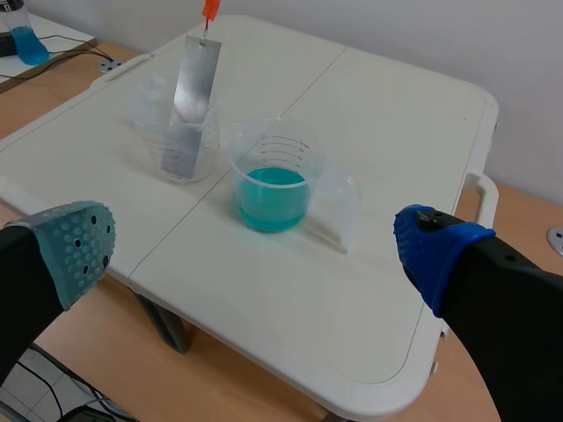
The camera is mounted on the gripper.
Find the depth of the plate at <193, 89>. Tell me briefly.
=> The plate at <193, 89> lies at roughly 15.0 inches from the camera.
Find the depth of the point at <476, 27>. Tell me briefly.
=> The point at <476, 27> lies at roughly 22.9 inches from the camera.
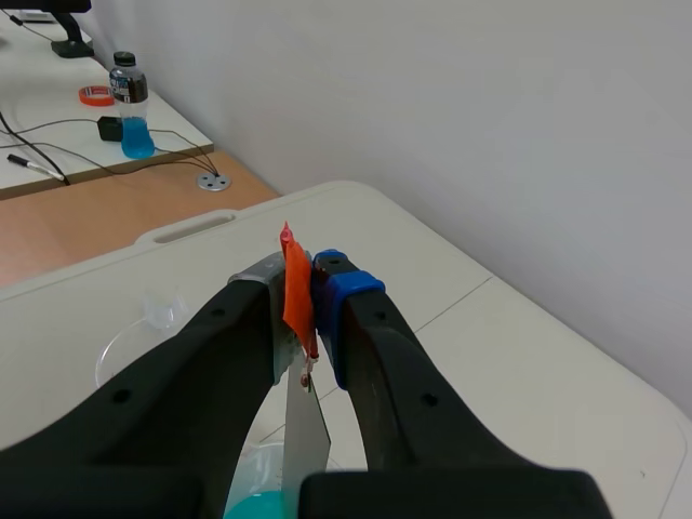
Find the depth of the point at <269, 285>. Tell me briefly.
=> The point at <269, 285> lies at roughly 4.2 inches from the camera.
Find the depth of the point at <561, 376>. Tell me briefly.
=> The point at <561, 376> lies at roughly 17.8 inches from the camera.
